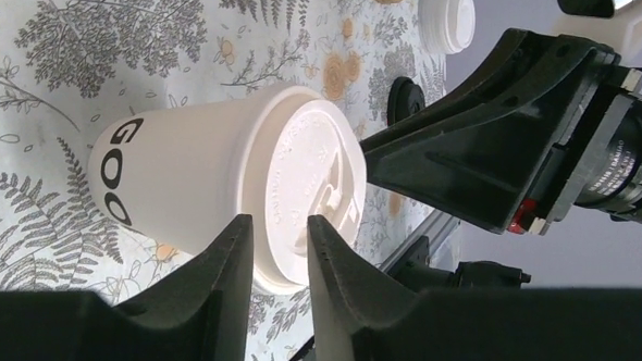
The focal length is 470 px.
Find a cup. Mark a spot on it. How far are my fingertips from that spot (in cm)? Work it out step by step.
Where the fingertips would meet: pixel (281, 217), depth ≈ 14.9 cm
Cup: pixel (256, 156), depth ≈ 17.2 cm
Forward = object depth − fingertip depth = 17.2 − 14.9 = 2.3 cm
Right of the fingertips ≈ -1.0 cm
Down from the fingertips ≈ -2.0 cm
Distance = √(forward² + right² + down²) = √(2.3² + (-1.0)² + (-2.0)²) = 3.2 cm
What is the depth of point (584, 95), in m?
0.215
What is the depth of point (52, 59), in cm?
22.0
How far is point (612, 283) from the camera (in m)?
0.776
